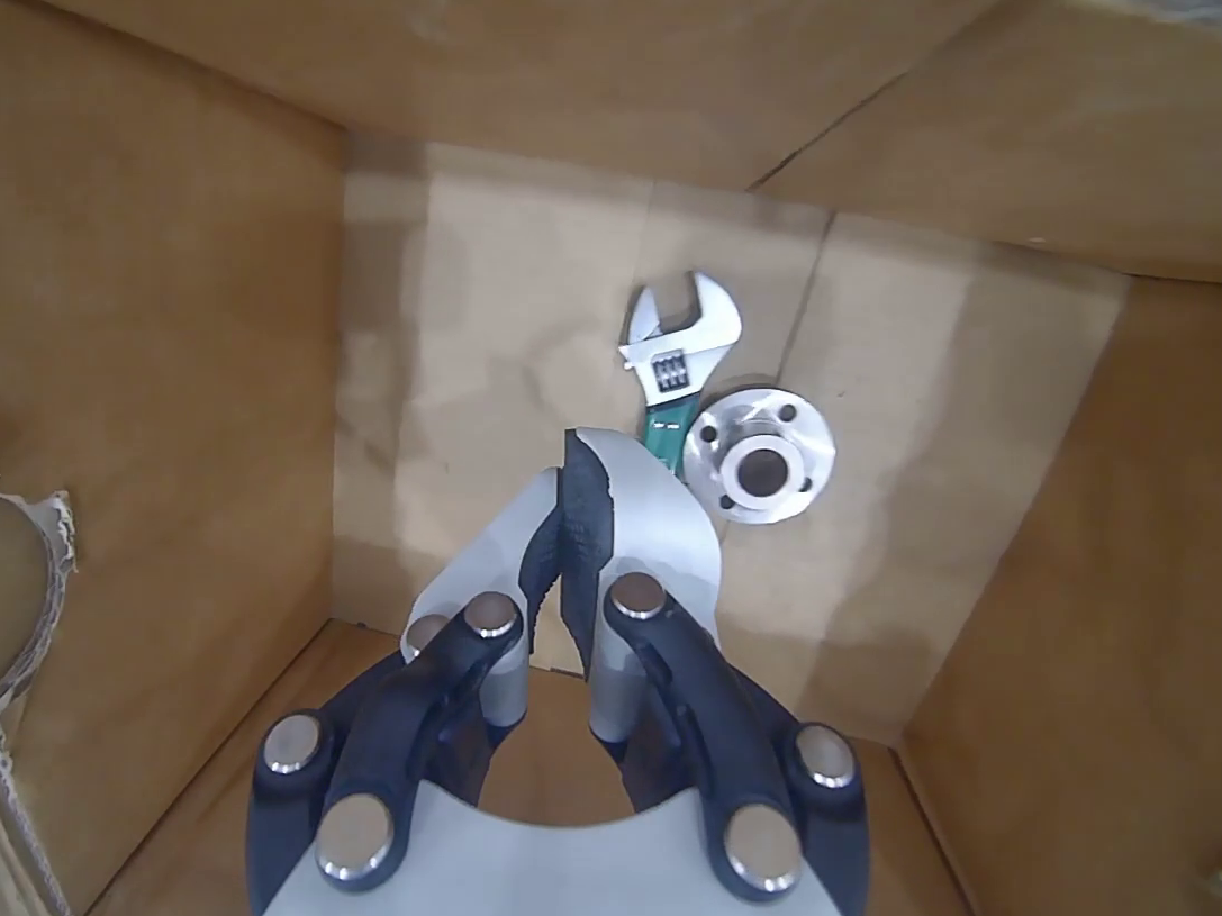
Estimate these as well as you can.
[request] Across, is the round metal flange @ [758, 453] bigger than 10 cm?
[reply] nope
[request] Camera distance of the green-handled adjustable wrench @ [673, 366]?
[reply] roughly 20.0 cm
[request] I'd like the distance from the camera to the round metal flange @ [758, 453].
[reply] roughly 20.1 cm
